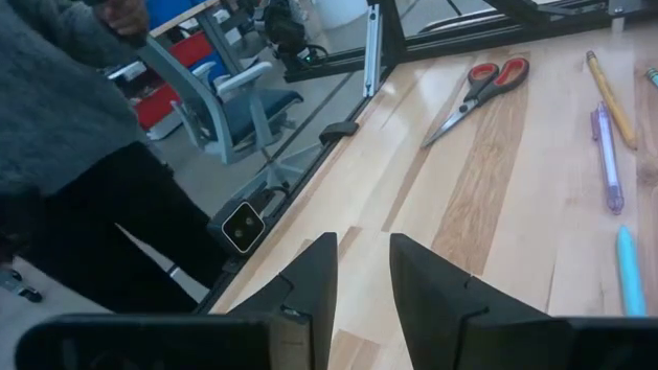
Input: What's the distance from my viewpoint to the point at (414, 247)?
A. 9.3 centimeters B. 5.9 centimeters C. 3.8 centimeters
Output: A
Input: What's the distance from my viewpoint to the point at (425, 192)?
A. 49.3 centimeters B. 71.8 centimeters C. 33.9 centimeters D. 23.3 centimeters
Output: C
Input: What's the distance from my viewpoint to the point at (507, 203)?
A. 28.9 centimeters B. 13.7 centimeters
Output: A
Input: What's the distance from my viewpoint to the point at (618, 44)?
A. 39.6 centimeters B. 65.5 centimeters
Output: A
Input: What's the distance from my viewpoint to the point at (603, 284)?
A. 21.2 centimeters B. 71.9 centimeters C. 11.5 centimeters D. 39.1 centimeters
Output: A
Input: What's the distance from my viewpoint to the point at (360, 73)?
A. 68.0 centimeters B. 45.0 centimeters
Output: A
